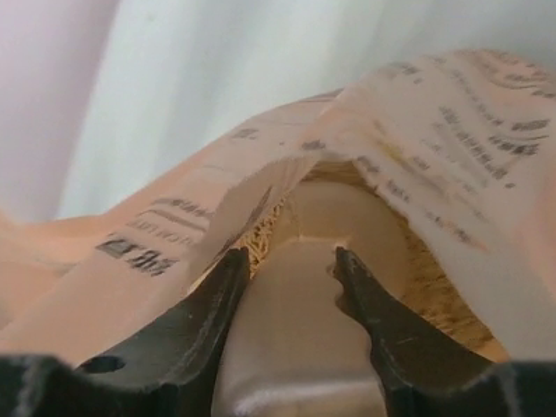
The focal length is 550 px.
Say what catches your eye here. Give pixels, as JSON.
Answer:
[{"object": "bag", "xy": [500, 167]}]

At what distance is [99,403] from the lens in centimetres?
4.4

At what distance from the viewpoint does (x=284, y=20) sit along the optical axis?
16.87 inches

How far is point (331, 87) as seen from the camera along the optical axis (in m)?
0.380

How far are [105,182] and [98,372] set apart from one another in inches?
24.24

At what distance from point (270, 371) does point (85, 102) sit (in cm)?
75.6

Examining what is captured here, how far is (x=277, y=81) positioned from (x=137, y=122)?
23.7 centimetres

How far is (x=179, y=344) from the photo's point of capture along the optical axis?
0.084 m

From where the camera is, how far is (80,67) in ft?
2.426

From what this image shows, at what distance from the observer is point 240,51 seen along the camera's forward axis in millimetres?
470

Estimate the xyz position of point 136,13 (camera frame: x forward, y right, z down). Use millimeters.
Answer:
(643, -167, -230)

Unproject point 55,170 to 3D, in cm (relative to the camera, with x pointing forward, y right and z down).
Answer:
(79.1, -31.9, -5.5)

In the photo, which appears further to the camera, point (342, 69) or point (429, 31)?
point (342, 69)

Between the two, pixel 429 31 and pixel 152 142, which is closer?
pixel 429 31

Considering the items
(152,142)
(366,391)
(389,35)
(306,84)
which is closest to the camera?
(366,391)

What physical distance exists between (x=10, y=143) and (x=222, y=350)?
74.8 cm

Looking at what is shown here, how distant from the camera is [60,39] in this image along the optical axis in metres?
0.710

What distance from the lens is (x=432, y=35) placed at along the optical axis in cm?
31.9
